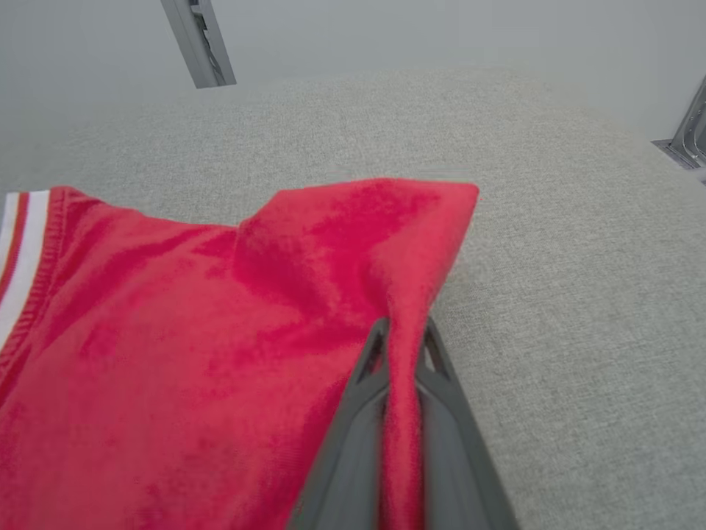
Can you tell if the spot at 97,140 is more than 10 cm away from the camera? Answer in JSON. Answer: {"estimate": true}
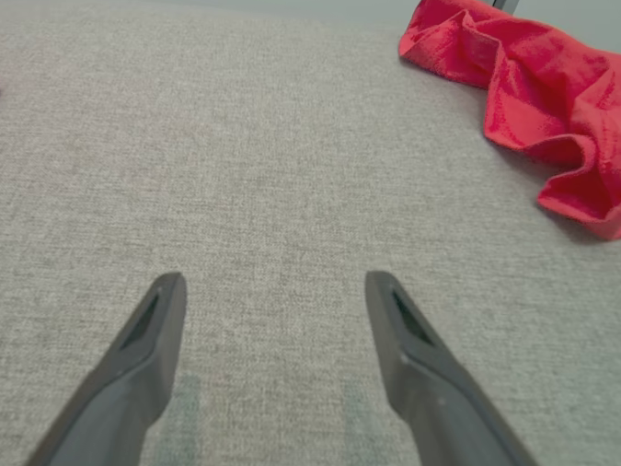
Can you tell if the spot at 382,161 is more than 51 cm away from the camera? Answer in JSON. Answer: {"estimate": false}
